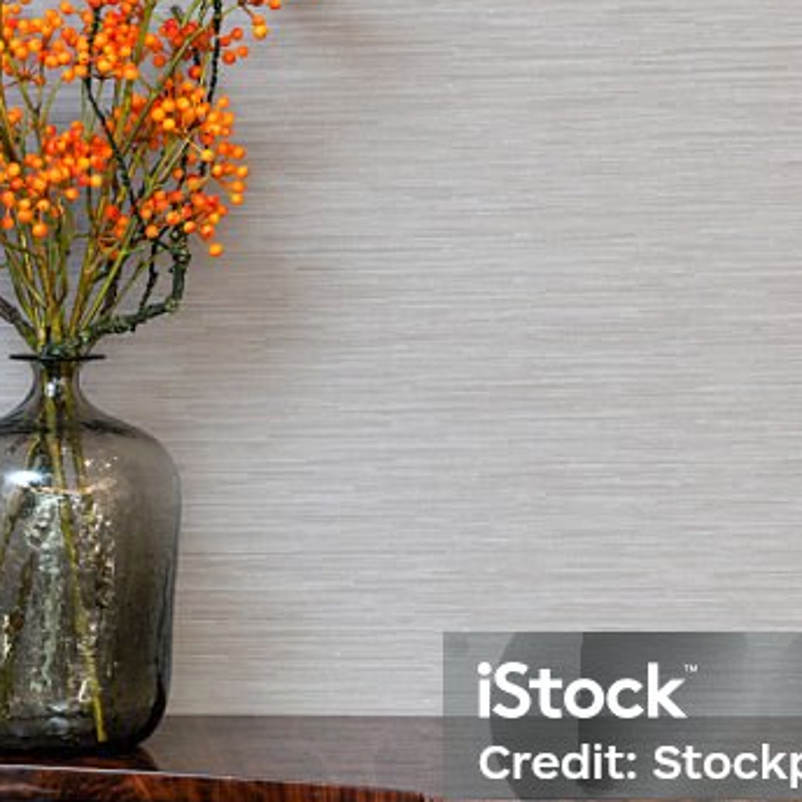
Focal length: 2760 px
How far from the smoky grey glass vase at x=50, y=577 is the flower arrangement at x=64, y=73 in m? A rough figure will do. Digits only.
0.4

how far away is the flower arrangement from the camera in this shot
(in m) A rough figure will do. Digits only.
2.2

What distance separates the smoky grey glass vase at x=50, y=577 from the camera in m? A rough figure will do. Digits only.
2.1

